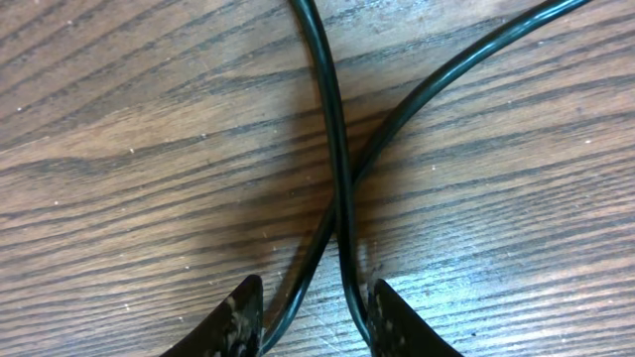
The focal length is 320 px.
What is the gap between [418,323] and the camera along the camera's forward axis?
0.217 feet

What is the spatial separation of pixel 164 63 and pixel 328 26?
48mm

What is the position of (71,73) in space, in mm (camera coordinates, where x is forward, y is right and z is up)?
(95, -73, 31)

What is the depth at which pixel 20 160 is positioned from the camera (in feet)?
0.341

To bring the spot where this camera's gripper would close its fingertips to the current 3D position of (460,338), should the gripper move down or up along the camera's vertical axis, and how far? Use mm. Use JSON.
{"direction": "down", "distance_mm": 20}

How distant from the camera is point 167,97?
0.309 ft

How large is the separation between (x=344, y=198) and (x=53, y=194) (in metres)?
0.097

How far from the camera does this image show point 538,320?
10.3 cm

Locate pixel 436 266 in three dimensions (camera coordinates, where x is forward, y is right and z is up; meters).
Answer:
(0.101, 0.037, -0.027)

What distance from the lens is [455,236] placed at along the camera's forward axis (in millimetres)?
98

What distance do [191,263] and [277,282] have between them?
0.030m

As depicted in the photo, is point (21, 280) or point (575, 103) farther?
point (21, 280)

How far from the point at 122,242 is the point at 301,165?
6.8 cm

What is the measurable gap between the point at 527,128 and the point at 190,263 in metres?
0.111

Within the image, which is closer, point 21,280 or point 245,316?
point 245,316

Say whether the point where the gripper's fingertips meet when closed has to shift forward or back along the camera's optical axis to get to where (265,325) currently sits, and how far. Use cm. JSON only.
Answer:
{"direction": "forward", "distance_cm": 1.8}

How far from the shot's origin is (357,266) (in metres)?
0.103

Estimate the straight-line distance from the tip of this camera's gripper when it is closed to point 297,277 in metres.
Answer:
0.012

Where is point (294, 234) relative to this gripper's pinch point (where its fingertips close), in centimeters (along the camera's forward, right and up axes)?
(0.7, -0.7, 1.6)

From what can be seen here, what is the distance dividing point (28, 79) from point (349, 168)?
100 millimetres

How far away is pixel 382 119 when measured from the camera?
9.1 centimetres

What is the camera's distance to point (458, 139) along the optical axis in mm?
90

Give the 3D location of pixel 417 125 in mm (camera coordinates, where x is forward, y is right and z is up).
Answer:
(90, 27, 15)

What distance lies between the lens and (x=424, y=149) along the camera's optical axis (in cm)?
9.2

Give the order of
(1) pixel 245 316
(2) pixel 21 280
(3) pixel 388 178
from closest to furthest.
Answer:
(1) pixel 245 316, (3) pixel 388 178, (2) pixel 21 280

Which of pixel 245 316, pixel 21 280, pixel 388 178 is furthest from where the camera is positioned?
pixel 21 280
